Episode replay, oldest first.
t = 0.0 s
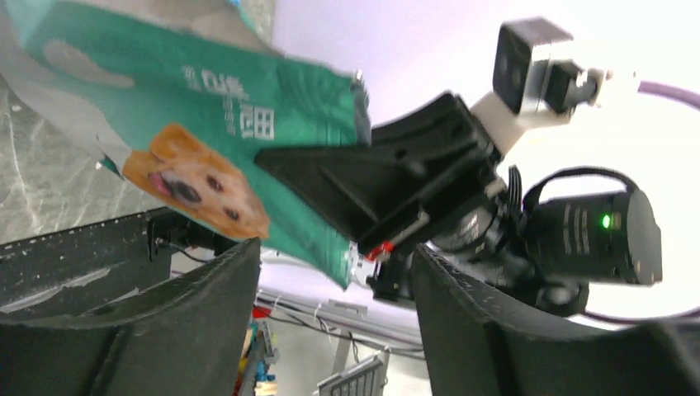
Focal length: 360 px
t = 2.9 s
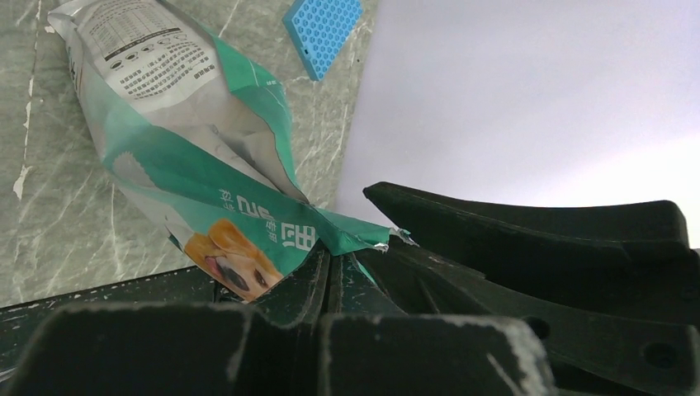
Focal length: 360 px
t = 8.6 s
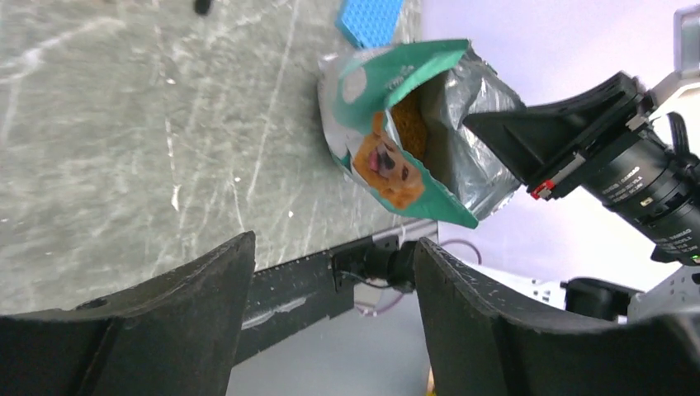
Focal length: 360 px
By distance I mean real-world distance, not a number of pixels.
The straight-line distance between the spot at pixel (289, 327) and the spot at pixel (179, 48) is 42 centimetres.
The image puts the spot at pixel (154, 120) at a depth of 40 centimetres.
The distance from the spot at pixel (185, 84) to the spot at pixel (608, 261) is 79 centimetres.
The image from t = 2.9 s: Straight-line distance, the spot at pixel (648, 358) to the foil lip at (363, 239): 10 centimetres.
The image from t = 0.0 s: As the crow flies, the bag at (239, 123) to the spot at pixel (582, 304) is 28 centimetres.
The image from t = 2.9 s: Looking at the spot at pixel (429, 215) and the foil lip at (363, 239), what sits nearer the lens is the foil lip at (363, 239).
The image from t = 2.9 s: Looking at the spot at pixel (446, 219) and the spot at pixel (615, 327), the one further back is the spot at pixel (446, 219).
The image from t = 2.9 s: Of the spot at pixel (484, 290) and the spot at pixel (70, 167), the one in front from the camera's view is the spot at pixel (484, 290).
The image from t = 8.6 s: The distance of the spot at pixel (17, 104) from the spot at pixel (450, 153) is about 40 centimetres.
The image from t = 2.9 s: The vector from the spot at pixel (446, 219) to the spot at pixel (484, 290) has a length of 4 centimetres.
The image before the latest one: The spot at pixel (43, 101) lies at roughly 31 centimetres from the camera.
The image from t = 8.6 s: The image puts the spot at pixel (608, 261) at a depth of 68 centimetres.
